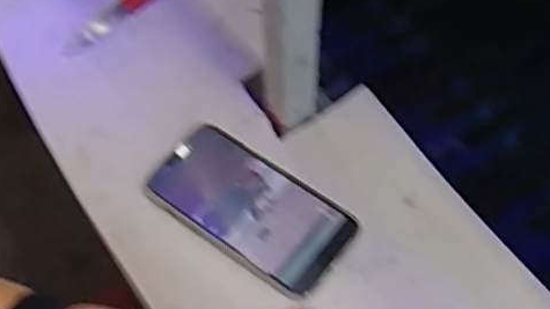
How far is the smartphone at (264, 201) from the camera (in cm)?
51.3
